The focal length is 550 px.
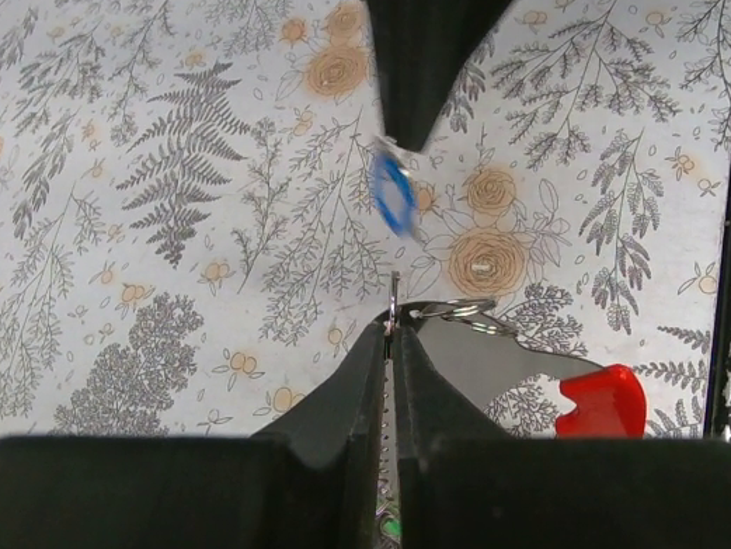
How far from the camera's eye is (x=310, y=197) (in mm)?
329

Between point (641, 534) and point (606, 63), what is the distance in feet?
1.044

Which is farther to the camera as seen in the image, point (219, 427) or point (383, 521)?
point (219, 427)

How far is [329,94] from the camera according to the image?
13.85 inches

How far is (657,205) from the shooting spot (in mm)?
258

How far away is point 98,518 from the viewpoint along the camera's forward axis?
0.032 meters

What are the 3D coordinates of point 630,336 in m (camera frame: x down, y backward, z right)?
(0.028, -0.242, 0.121)

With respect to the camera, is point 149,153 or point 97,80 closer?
point 149,153

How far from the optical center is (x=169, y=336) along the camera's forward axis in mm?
328

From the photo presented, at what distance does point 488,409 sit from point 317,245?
5.21 inches

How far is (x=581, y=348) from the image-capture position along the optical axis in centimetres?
24.8

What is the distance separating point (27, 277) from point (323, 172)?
0.221m

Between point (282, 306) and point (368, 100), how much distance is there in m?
0.139

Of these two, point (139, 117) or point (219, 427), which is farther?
point (139, 117)

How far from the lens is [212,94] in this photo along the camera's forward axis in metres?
0.387

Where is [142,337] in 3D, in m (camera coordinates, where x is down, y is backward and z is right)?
(0.038, -0.334, -0.133)

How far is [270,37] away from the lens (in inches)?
15.30

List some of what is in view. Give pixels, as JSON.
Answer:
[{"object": "keyring", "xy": [453, 312]}, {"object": "blue key", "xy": [393, 191]}]
